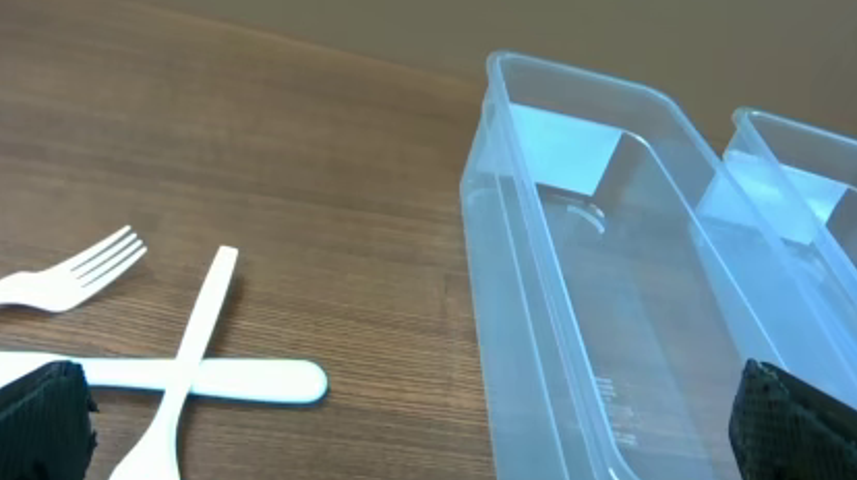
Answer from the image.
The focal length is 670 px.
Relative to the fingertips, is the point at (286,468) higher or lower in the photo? lower
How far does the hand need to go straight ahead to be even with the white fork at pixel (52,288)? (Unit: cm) roughly 17.3 cm
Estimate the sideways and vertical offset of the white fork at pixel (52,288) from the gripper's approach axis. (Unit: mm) 164 mm to the left, then 114 mm down
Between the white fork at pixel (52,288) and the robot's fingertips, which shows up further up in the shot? the white fork at pixel (52,288)
